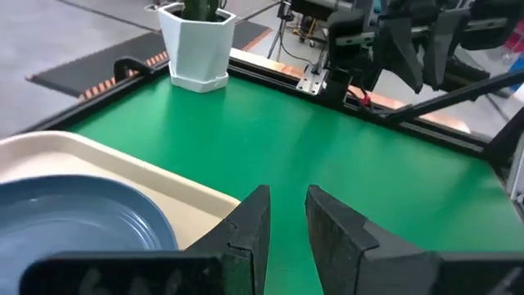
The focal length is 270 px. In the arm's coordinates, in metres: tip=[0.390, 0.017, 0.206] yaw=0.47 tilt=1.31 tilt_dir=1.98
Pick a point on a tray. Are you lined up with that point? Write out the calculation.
Tray: at (42, 152)
Going straight down, the gripper lands: below the image
Error right in the image ≈ -0.271 m
Error up in the image ≈ 0.207 m
Image right, in the arm's axes = (cos(yaw), sin(yaw)) = (cos(0.47), sin(0.47)) = (0.892, 0.453)
Image up, in the arm's axes = (-sin(yaw), cos(yaw)) = (-0.453, 0.892)
Move = error right × image right + error up × image up = -0.271 × (0.892, 0.453) + 0.207 × (-0.453, 0.892) = (-0.336, 0.062) m
Goal = tip + move = (0.390, 0.017) + (-0.336, 0.062) = (0.054, 0.079) m
Length of the move = √((-0.336)² + 0.062²) = 0.342 m
Lined up (within 0.02 m)? 0.342 ≥ 0.02, so no
